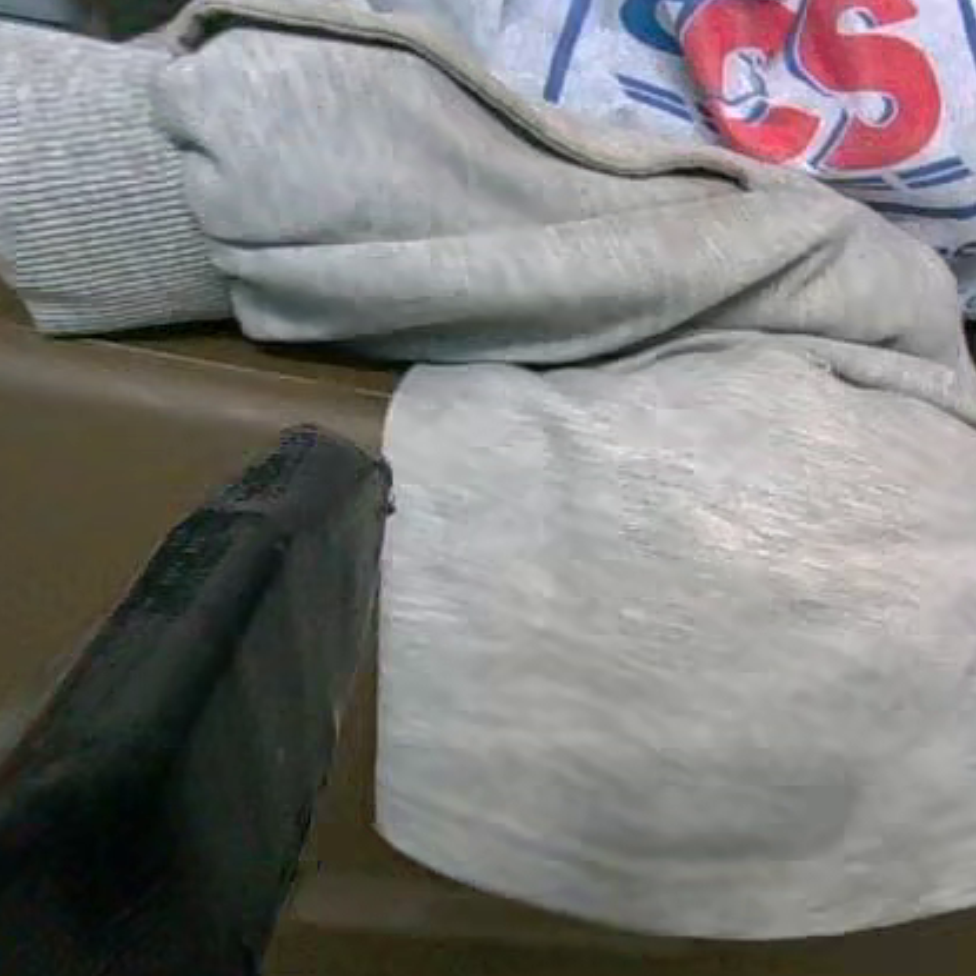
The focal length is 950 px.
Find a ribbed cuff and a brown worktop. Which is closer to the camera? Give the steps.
Ribbed cuff: pixel (67, 175), depth ≈ 20.3 cm
Brown worktop: pixel (81, 473), depth ≈ 22.8 cm
Depths: 20.3 < 22.8
Closer to the camera: ribbed cuff
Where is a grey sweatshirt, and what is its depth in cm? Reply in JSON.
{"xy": [643, 591], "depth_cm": 22.2}
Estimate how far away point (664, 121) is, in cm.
30.1
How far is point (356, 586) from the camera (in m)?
0.09
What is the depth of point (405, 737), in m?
0.23
